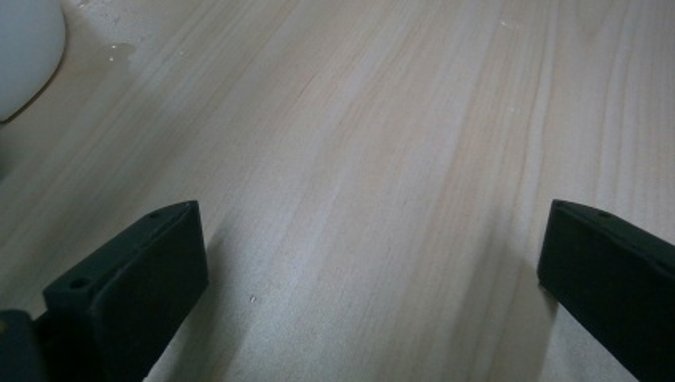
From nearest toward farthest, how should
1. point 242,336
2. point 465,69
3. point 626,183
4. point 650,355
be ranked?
point 650,355 < point 242,336 < point 626,183 < point 465,69

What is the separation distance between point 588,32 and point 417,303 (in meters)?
0.14

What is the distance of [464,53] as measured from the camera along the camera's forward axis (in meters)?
0.14

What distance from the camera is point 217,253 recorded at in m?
0.10

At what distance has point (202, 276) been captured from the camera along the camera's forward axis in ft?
0.28

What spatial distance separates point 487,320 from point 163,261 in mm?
81

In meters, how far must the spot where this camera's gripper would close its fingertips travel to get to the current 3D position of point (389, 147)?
0.02

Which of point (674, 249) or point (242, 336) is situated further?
point (242, 336)

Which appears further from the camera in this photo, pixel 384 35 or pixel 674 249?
pixel 384 35

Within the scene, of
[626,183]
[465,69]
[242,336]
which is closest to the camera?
[242,336]

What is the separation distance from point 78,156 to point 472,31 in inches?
6.14

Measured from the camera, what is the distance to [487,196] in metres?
0.11

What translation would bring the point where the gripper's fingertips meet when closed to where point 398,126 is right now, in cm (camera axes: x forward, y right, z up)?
(0.8, 1.2, 3.0)

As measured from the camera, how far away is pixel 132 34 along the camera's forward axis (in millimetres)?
141

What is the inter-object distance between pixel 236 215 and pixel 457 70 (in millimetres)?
99

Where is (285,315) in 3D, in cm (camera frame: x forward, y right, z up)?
(9.2, -1.4, -3.3)

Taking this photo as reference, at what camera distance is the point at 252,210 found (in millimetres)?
106

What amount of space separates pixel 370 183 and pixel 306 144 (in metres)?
0.03

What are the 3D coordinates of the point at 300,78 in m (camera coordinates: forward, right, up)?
(0.131, -0.014, 0.043)

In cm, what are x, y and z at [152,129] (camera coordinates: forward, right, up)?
(11.9, -6.4, 2.1)

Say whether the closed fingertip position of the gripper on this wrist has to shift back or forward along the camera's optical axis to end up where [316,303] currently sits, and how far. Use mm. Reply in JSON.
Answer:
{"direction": "back", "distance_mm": 20}

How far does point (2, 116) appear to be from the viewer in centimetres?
11.7

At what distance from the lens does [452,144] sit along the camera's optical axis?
0.12 m

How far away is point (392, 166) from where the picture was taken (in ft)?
0.37

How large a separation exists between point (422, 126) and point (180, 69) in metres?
0.09

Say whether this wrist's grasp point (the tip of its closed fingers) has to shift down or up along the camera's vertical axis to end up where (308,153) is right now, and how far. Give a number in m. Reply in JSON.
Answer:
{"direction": "up", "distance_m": 0.020}
